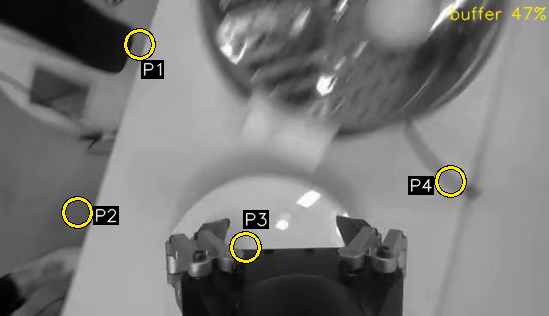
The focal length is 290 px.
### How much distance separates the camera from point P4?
0.489 m

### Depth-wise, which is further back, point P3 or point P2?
point P2

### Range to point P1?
0.938 m

